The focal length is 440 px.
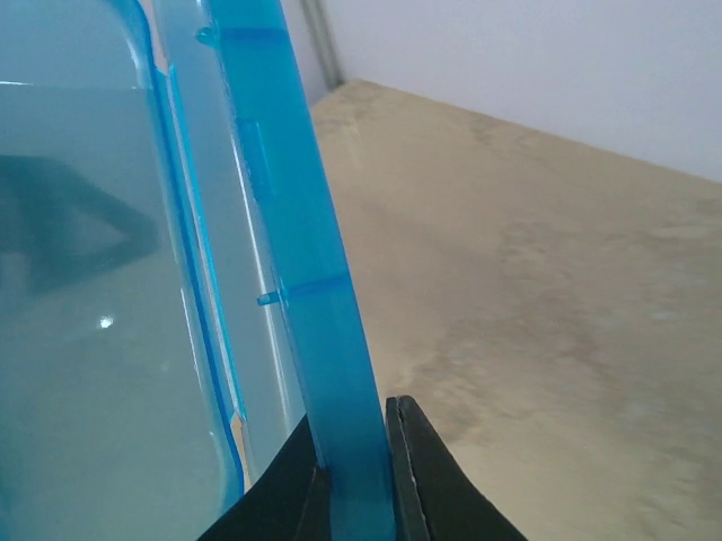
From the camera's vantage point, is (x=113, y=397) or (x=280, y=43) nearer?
(x=280, y=43)

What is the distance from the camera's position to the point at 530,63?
535mm

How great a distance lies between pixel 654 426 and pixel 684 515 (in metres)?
0.060

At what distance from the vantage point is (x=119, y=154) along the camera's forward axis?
195 millimetres

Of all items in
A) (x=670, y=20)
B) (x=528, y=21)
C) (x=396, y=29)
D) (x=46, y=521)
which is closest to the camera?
(x=46, y=521)

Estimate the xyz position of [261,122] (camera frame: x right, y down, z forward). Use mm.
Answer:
(-17, -25, 75)

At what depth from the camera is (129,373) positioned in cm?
17.7

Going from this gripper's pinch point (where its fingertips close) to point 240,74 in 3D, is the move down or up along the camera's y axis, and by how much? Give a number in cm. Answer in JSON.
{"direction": "up", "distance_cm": 6.7}

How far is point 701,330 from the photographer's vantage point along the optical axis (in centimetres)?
37.1

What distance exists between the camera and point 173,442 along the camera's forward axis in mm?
174

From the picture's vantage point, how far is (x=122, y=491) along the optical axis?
0.556 feet

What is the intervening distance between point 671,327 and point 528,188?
0.720ft

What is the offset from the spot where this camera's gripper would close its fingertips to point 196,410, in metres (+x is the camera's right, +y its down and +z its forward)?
(-0.067, 0.024, 0.081)

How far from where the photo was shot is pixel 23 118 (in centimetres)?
18.4

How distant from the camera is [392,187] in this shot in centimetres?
58.8

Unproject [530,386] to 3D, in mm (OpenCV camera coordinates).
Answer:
(145, 101, 376)

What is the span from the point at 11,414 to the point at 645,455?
0.388m

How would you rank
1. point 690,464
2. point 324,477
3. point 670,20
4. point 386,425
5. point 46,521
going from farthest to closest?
point 670,20 → point 690,464 → point 46,521 → point 386,425 → point 324,477

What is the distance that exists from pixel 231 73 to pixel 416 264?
1.401ft

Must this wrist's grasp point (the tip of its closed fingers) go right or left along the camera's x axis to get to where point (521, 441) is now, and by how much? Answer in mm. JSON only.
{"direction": "right", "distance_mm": 127}

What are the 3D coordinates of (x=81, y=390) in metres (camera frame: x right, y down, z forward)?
(-0.111, 0.049, 0.174)

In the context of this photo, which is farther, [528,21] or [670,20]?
[528,21]

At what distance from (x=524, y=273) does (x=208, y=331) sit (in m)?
0.355

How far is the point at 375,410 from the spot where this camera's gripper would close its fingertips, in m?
0.027

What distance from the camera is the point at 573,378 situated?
372 mm

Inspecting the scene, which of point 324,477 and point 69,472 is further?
point 69,472

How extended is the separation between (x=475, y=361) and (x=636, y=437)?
0.441ft
